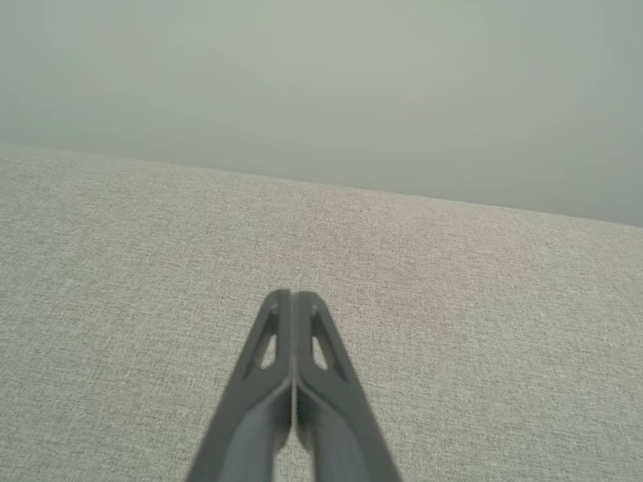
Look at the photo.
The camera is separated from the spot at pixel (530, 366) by 0.291 m.
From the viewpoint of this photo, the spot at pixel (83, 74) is 0.638 m away.
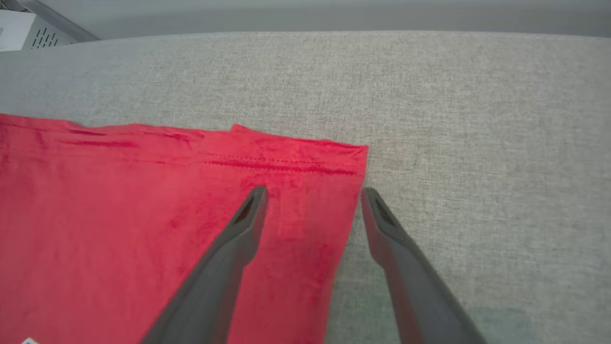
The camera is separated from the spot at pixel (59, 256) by 0.134 m.
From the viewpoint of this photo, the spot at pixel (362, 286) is 0.110 m away.
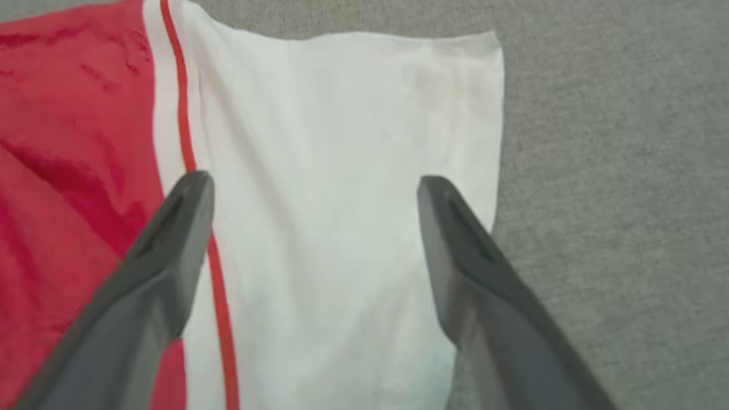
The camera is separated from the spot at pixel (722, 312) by 0.150 m.
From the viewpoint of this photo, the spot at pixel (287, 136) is 0.165 m away.
